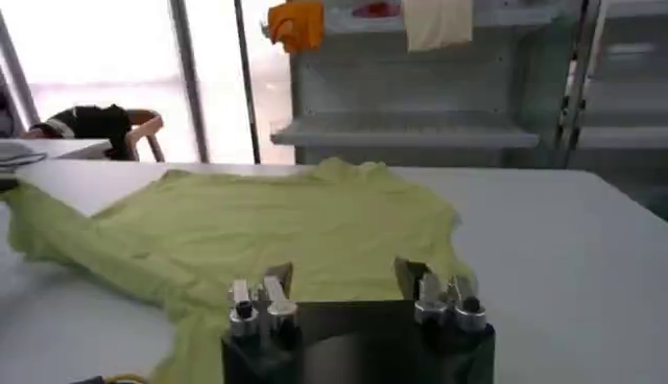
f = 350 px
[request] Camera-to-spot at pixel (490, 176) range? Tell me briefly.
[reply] Depth: 23.5 inches.
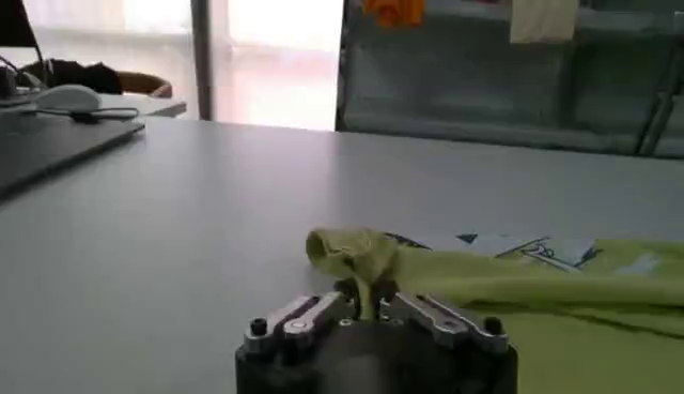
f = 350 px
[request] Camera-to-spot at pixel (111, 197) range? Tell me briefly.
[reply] Depth: 12.8 inches.
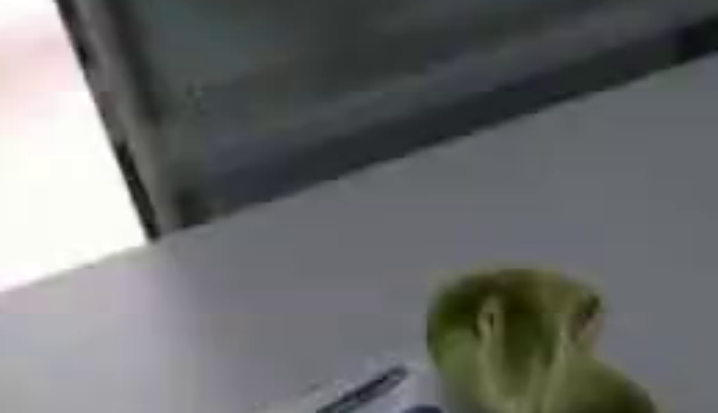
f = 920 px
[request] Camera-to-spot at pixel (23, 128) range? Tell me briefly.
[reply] Depth: 66.0 inches.
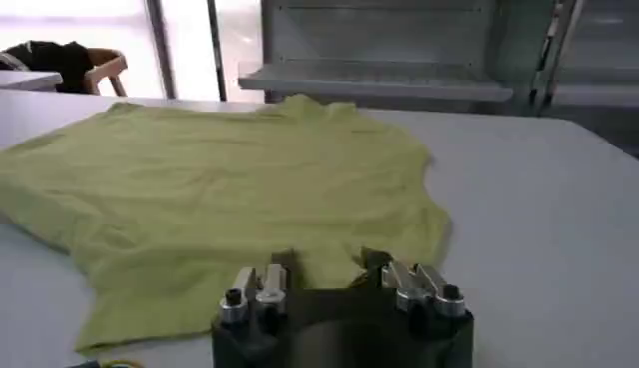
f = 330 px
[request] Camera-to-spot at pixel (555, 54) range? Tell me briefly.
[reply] Depth: 34.1 inches.
